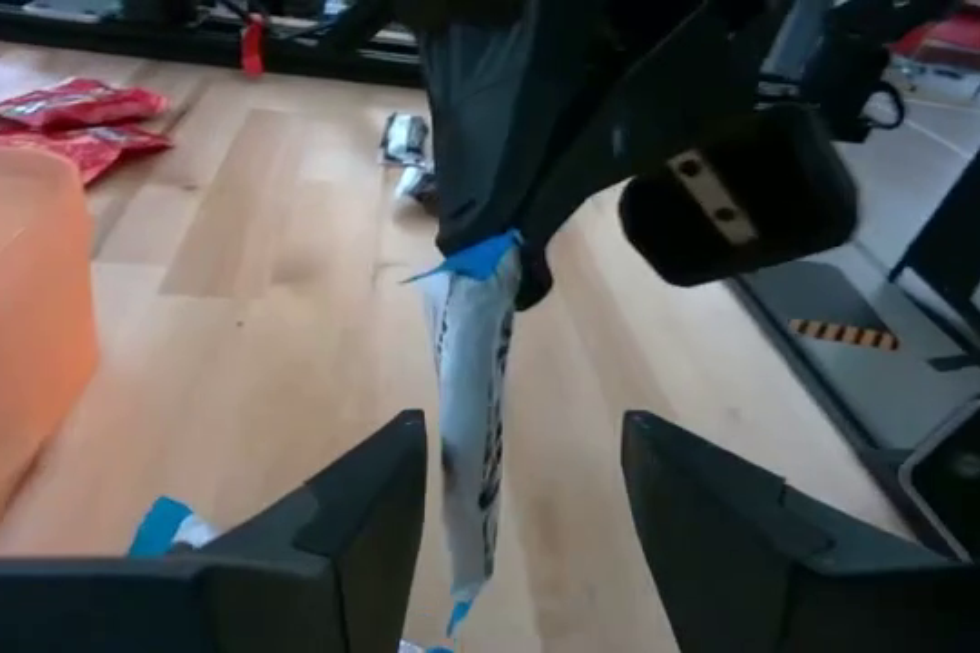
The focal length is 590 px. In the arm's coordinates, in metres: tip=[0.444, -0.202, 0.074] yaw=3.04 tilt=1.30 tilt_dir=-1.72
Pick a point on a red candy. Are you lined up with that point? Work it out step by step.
Red candy: at (82, 102)
Going straight down, the gripper lands at: (462, 624)
Gap right in the image ≈ -0.234 m
Gap up in the image ≈ 0.277 m
Image right, in the arm's axes = (cos(yaw), sin(yaw)) = (cos(3.04), sin(3.04)) = (-0.995, 0.101)
Image up, in the arm's axes = (-sin(yaw), cos(yaw)) = (-0.101, -0.995)
Move = gap right · image right + gap up · image up = -0.234 · (-0.995, 0.101) + 0.277 · (-0.101, -0.995) = (0.205, -0.299) m
Goal = tip + move = (0.444, -0.202) + (0.205, -0.299) = (0.649, -0.501) m
Length of the move = √(0.205² + (-0.299)²) = 0.363 m
Lined up (within 0.02 m)? 0.363 ≥ 0.02, so no
